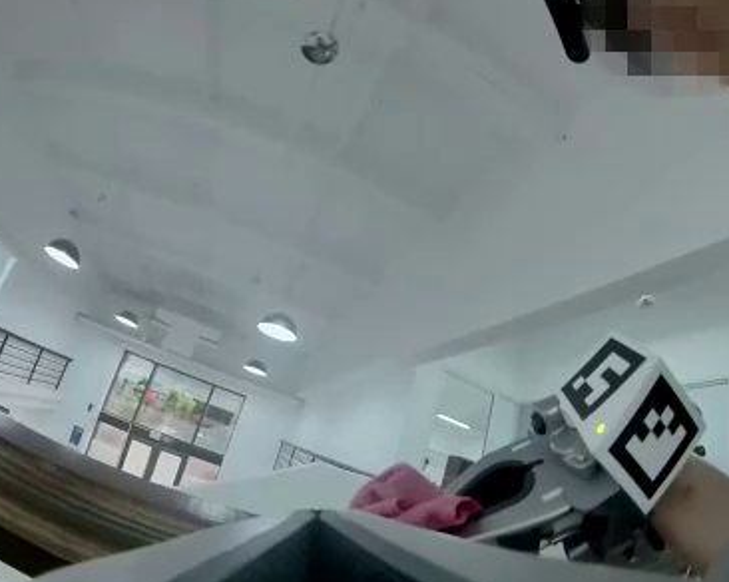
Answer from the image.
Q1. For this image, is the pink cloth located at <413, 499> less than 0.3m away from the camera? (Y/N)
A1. Y

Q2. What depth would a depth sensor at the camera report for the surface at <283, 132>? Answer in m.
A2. 2.57m

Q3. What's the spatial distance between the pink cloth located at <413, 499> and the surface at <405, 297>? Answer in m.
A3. 2.99m

